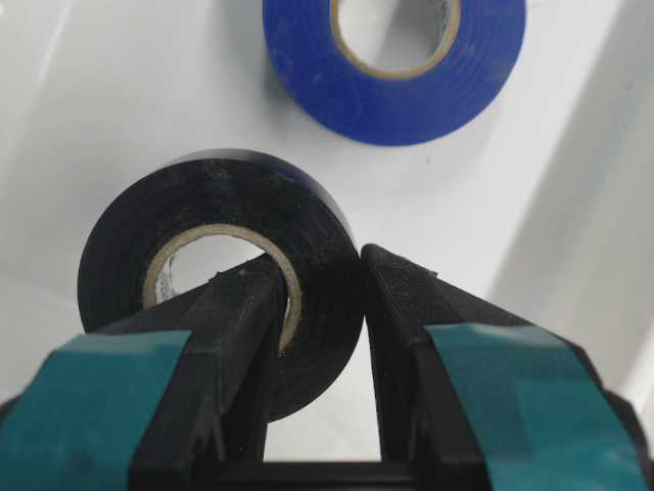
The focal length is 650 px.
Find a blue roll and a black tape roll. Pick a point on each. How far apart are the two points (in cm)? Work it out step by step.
Blue roll: at (369, 104), depth ≈ 19.1 cm
Black tape roll: at (246, 194), depth ≈ 12.9 cm
Difference across the image ≈ 4.2 cm
Depth difference = 19.1 - 12.9 = 6.2 cm
Straight-line distance = √(difference across the image² + depth difference²) = √(4.2² + 6.2²) = 7.5 cm
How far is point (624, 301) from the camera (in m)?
0.188
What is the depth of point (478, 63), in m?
0.190
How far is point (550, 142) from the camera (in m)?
0.213
